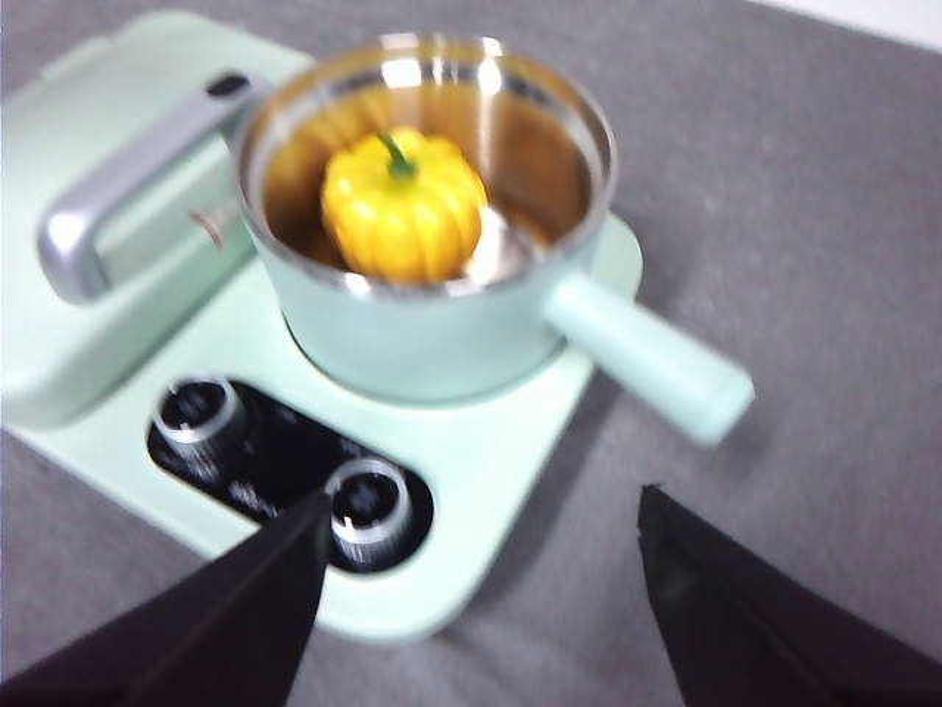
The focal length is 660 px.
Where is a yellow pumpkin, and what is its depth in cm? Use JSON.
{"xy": [404, 198], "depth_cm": 30.7}
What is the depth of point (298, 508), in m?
0.112
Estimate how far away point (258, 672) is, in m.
0.093
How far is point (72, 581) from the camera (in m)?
0.307
